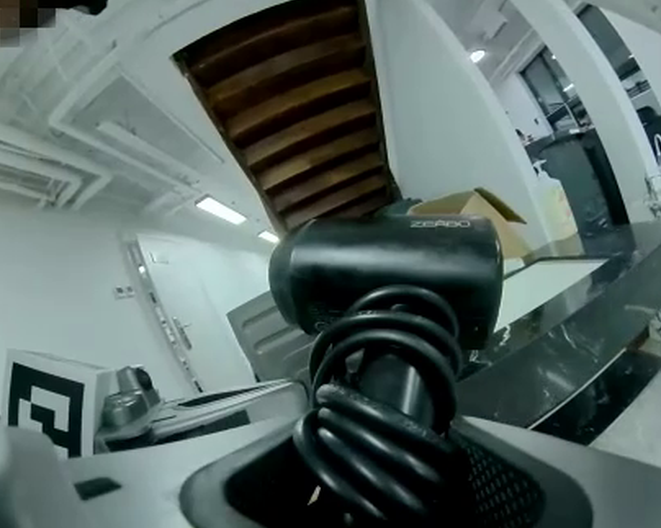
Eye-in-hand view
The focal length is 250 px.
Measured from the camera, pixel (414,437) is 6 cm away.
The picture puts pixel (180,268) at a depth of 279 cm.
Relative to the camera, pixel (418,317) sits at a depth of 9 cm.
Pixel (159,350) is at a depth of 194 cm.
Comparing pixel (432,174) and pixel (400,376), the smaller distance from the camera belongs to pixel (400,376).
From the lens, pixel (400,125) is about 200 cm away.
